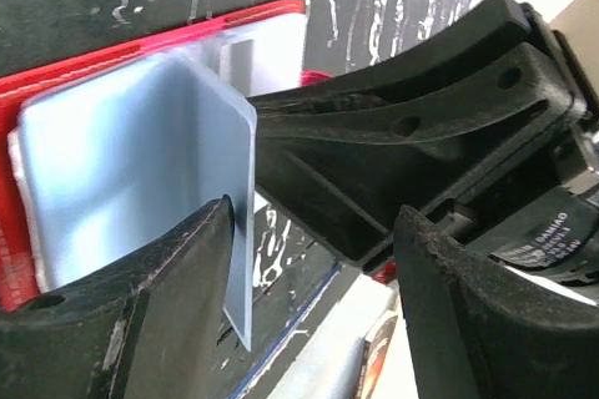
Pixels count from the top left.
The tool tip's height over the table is 6.5 cm.
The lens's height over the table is 11.4 cm.
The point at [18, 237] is 0.0 cm above the table.
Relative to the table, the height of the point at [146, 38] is 0.0 cm.
